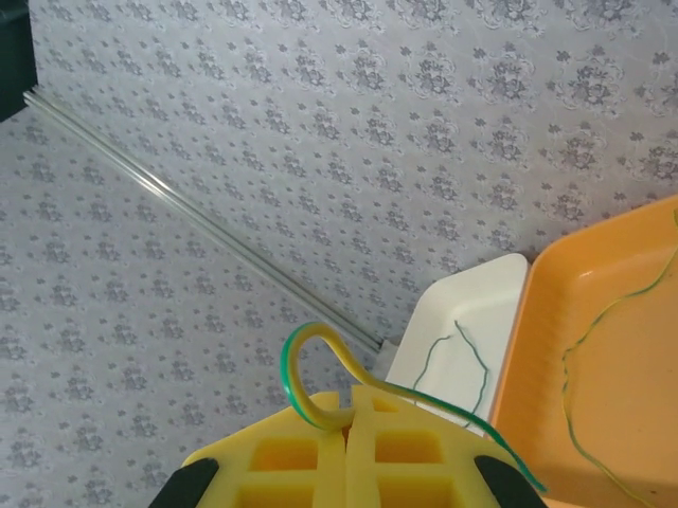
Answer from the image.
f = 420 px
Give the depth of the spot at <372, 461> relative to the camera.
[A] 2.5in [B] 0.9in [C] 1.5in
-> A
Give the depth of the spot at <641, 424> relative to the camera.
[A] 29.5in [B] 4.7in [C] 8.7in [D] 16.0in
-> D
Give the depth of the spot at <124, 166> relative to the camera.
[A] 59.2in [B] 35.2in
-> B
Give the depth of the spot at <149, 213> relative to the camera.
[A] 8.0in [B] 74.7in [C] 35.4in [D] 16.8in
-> C
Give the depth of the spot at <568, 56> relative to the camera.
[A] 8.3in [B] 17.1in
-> B
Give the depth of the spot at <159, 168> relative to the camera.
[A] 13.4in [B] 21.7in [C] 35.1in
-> C
